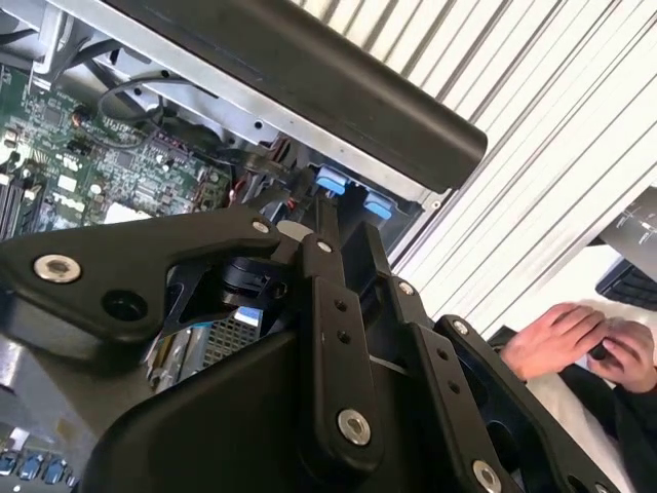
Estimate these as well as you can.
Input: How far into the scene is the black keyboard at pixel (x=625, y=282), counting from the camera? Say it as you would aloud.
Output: six hundred seven millimetres
